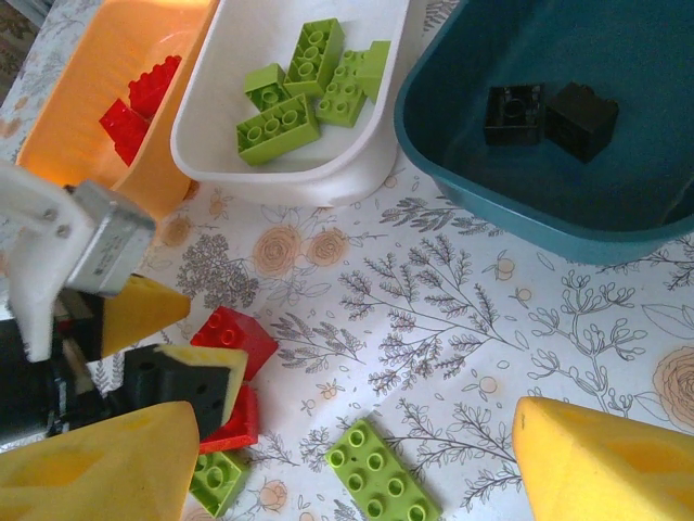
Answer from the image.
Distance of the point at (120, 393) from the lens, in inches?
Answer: Approx. 7.6 inches.
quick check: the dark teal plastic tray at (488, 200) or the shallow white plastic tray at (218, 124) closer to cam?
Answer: The dark teal plastic tray.
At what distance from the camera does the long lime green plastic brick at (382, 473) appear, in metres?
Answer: Approx. 0.228 metres.
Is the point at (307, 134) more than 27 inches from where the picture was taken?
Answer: No.
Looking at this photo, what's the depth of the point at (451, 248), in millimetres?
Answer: Approx. 266 millimetres.
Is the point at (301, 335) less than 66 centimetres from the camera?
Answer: Yes.
